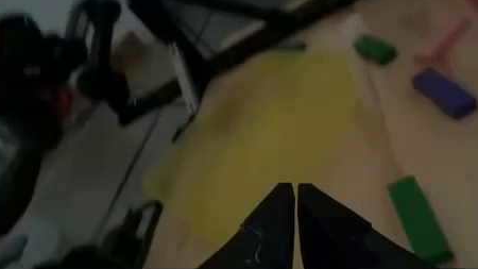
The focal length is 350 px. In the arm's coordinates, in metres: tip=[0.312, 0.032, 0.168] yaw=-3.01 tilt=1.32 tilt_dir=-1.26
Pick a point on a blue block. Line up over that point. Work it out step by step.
Blue block: pixel (456, 102)
Spot straight below the gripper: below the picture
Gap right in the picture ≈ 0.090 m
Gap up in the picture ≈ 0.195 m
Picture right, in the arm's axes = (cos(yaw), sin(yaw)) = (cos(-3.01), sin(-3.01)) = (-0.991, -0.131)
Picture up, in the arm's axes = (-sin(yaw), cos(yaw)) = (0.131, -0.991)
Move = gap right × picture right + gap up × picture up = 0.090 × (-0.991, -0.131) + 0.195 × (0.131, -0.991) = (-0.064, -0.205) m
Goal = tip + move = (0.312, 0.032) + (-0.064, -0.205) = (0.248, -0.173) m
Length of the move = √((-0.064)² + (-0.205)²) = 0.215 m
Lined up before the move (within 0.02 m)? 0.215 ≥ 0.02, so no
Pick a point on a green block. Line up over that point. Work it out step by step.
Green block: pixel (425, 236)
Spot straight below the gripper: below the picture
Gap right in the picture ≈ 0.018 m
Gap up in the picture ≈ 0.078 m
Picture right, in the arm's axes = (cos(yaw), sin(yaw)) = (cos(-3.01), sin(-3.01)) = (-0.991, -0.131)
Picture up, in the arm's axes = (-sin(yaw), cos(yaw)) = (0.131, -0.991)
Move = gap right × picture right + gap up × picture up = 0.018 × (-0.991, -0.131) + 0.078 × (0.131, -0.991) = (-0.008, -0.080) m
Goal = tip + move = (0.312, 0.032) + (-0.008, -0.080) = (0.304, -0.048) m
Length of the move = √((-0.008)² + (-0.080)²) = 0.080 m
Lined up before the move (within 0.02 m)? 0.080 ≥ 0.02, so no
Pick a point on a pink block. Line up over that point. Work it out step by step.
Pink block: pixel (437, 49)
Spot straight below the gripper: below the picture
Gap right in the picture ≈ 0.112 m
Gap up in the picture ≈ 0.306 m
Picture right, in the arm's axes = (cos(yaw), sin(yaw)) = (cos(-3.01), sin(-3.01)) = (-0.991, -0.131)
Picture up, in the arm's axes = (-sin(yaw), cos(yaw)) = (0.131, -0.991)
Move = gap right × picture right + gap up × picture up = 0.112 × (-0.991, -0.131) + 0.306 × (0.131, -0.991) = (-0.071, -0.318) m
Goal = tip + move = (0.312, 0.032) + (-0.071, -0.318) = (0.241, -0.286) m
Length of the move = √((-0.071)² + (-0.318)²) = 0.326 m
Lined up before the move (within 0.02 m)? 0.326 ≥ 0.02, so no
